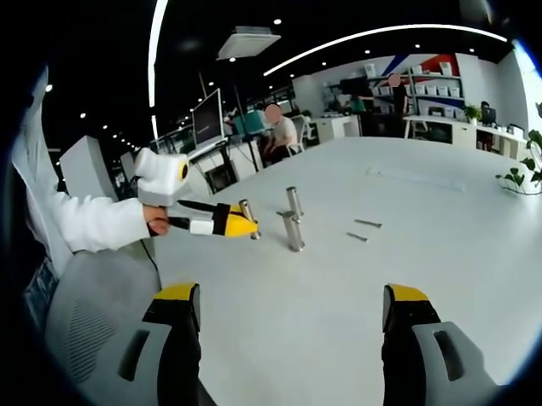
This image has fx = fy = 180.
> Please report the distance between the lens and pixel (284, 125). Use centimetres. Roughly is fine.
Depth: 237 cm.
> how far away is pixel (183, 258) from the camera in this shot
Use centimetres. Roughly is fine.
I'd estimate 34 cm.
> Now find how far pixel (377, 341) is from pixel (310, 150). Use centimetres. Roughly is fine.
About 90 cm.
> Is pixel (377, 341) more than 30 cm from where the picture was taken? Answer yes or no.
no
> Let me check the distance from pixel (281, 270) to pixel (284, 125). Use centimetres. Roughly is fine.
Somewhere around 243 cm.
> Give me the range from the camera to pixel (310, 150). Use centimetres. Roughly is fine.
Estimated at 91 cm.
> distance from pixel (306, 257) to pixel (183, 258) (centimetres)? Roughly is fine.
~26 cm
